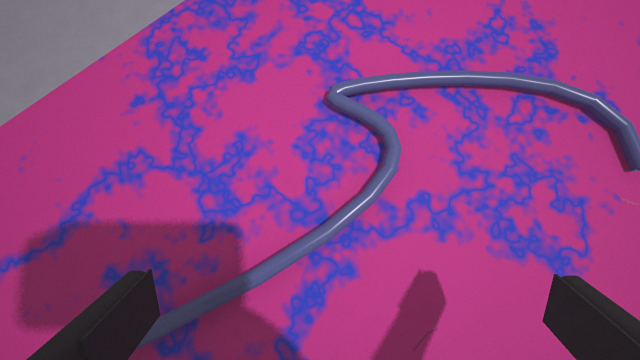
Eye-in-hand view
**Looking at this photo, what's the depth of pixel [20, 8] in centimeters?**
111.2

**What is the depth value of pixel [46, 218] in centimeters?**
12.6

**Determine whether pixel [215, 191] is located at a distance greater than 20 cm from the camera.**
no

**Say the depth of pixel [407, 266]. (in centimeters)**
12.5

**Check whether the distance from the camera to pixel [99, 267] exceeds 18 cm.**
no

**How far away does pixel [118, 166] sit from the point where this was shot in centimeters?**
13.3

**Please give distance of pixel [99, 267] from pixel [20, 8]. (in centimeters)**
153.6

